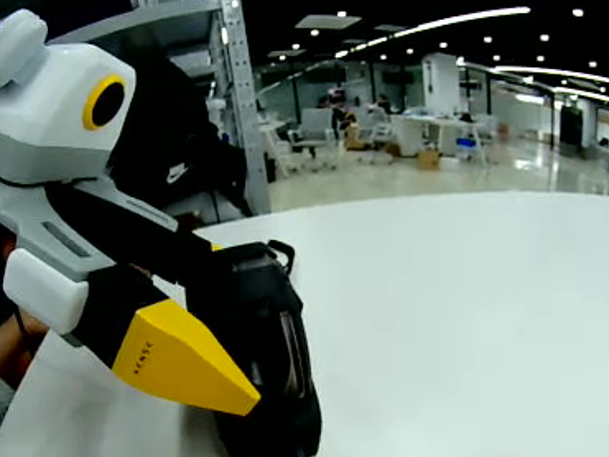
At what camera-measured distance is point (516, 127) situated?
15.861 feet

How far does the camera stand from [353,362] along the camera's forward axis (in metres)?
0.207

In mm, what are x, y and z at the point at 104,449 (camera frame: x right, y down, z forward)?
(-115, 121, 145)

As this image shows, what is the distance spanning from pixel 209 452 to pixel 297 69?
20.417 ft

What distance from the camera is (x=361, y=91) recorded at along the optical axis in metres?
5.690

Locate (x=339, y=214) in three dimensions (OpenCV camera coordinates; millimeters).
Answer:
(49, -20, 484)

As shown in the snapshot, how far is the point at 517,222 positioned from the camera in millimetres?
424

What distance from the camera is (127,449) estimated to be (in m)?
0.147

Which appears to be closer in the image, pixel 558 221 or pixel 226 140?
pixel 558 221

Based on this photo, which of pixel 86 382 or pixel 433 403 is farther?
pixel 86 382

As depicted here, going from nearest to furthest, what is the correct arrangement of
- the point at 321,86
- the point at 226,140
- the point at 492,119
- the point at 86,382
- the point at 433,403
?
the point at 433,403
the point at 86,382
the point at 226,140
the point at 492,119
the point at 321,86

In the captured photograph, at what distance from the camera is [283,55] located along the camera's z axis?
18.307ft

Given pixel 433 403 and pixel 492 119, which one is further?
pixel 492 119

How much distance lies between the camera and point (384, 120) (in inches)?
197.68

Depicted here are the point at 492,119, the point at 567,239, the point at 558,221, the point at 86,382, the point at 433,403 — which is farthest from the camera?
the point at 492,119

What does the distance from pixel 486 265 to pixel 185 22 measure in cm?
103.7

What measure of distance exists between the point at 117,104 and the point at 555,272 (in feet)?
1.266

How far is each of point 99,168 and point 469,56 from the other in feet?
21.461

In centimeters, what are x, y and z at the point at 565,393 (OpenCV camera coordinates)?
(16.7, 8.8, 15.4)

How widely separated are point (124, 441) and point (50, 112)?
17.5 centimetres

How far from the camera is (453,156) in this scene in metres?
4.382

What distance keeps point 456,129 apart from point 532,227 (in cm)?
462.1

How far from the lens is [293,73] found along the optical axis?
18.556ft
